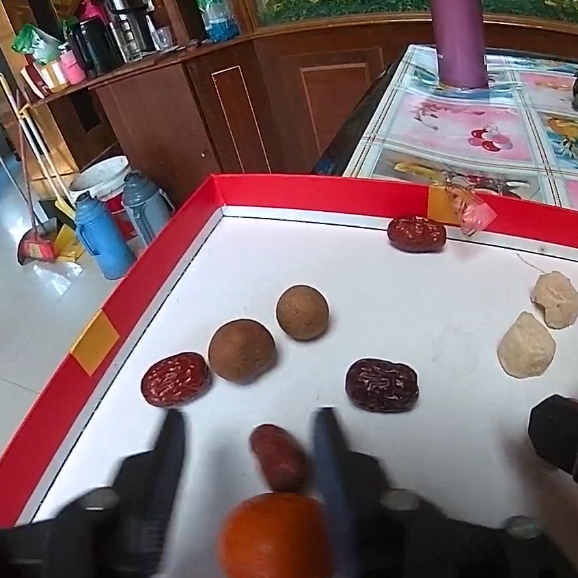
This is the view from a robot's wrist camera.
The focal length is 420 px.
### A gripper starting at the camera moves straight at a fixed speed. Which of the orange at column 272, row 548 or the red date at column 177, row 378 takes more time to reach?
the red date

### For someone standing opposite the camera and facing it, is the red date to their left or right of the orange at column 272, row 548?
right

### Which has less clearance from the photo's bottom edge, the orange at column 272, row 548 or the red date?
the orange

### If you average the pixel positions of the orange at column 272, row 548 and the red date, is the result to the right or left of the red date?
right

